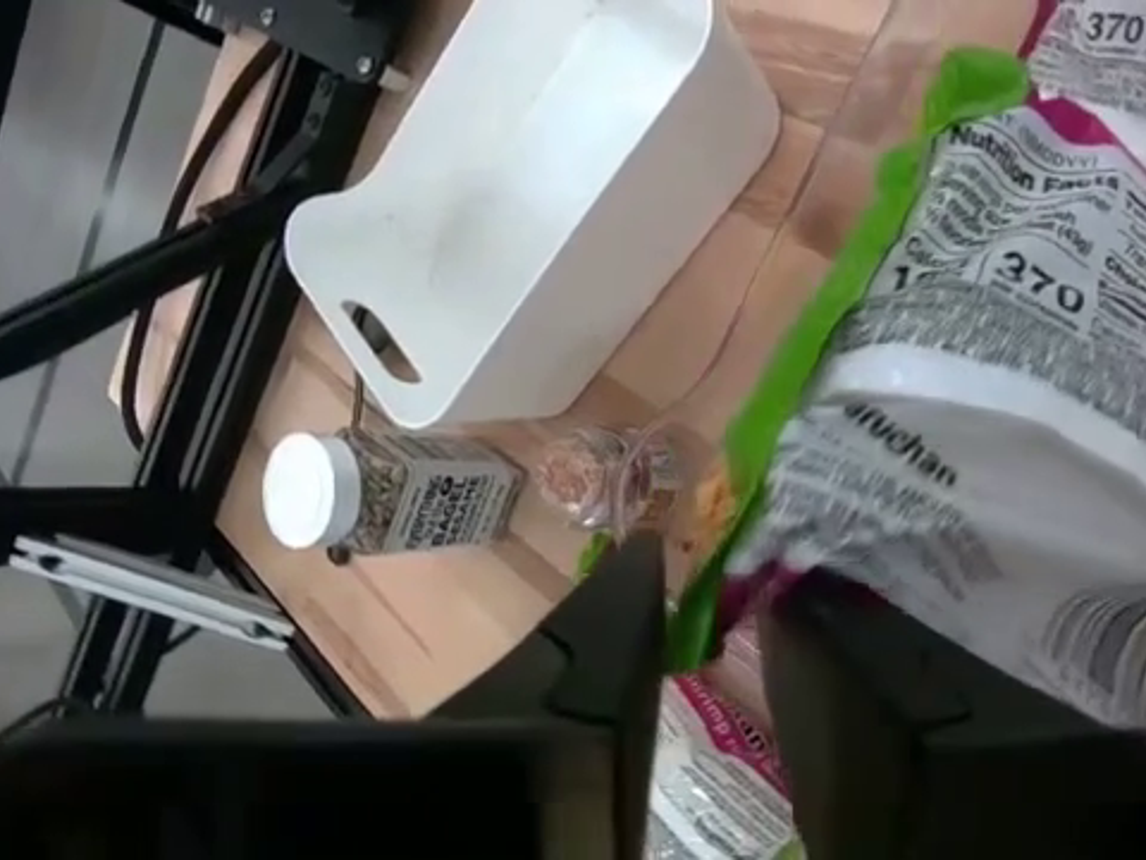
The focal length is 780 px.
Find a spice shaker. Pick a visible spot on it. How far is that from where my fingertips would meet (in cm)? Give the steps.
Where the fingertips would meet: at (716, 566), depth ≈ 10.9 cm
Spice shaker: at (371, 490), depth ≈ 30.1 cm
Ahead = object depth - fingertip depth = 30.1 - 10.9 = 19.2 cm
Right of the fingertips ≈ -11.6 cm
Down from the fingertips ≈ 0.3 cm
Total distance = √(ahead² + right² + down²) = √(19.2² + (-11.6)² + 0.3²) = 22.4 cm
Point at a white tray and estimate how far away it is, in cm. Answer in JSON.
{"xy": [583, 139], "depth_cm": 36.1}
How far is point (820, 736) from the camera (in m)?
0.079
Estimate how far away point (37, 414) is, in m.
2.495
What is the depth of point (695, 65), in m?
0.242
